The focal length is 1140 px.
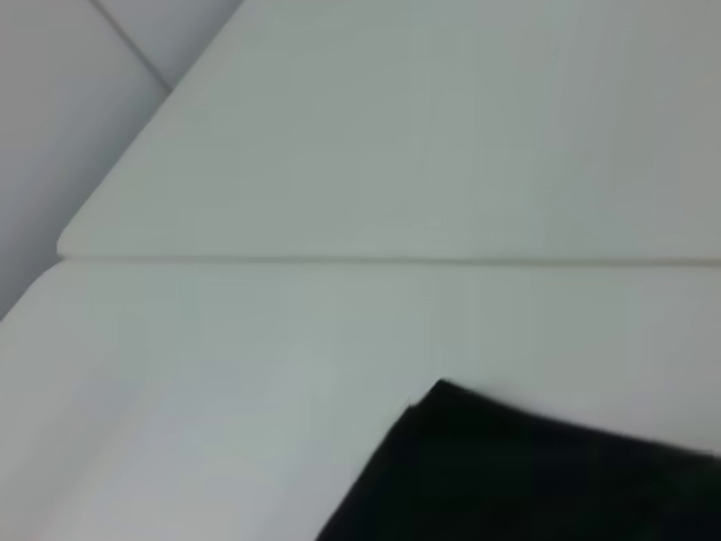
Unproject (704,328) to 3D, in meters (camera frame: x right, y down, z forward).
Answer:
(0.120, 0.020, 0.410)

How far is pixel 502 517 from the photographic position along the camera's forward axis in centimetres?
39.2

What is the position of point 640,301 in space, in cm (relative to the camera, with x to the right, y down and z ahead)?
(10.4, 1.2, 43.6)

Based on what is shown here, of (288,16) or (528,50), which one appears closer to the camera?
(528,50)

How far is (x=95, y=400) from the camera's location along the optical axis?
618 mm

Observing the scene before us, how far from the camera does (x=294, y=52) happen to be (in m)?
0.79

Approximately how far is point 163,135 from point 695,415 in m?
0.53

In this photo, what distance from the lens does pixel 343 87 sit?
0.71 meters

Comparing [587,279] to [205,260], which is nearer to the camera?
[587,279]

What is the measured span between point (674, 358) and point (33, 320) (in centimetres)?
45.8

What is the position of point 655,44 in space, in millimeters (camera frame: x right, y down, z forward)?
(139, -107, 548)

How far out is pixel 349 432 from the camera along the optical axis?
18.84 inches

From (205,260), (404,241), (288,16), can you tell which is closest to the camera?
(404,241)

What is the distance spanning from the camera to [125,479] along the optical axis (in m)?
0.55

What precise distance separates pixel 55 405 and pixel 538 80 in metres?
0.32

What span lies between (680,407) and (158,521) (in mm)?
240

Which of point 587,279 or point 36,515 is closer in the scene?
point 587,279

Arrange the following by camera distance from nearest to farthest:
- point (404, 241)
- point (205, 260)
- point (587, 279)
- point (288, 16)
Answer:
1. point (587, 279)
2. point (404, 241)
3. point (205, 260)
4. point (288, 16)

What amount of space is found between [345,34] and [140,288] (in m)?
0.22

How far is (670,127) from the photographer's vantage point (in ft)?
1.64

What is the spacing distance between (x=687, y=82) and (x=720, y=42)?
2.6 centimetres

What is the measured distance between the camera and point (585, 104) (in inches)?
21.50

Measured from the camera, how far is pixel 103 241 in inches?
29.86
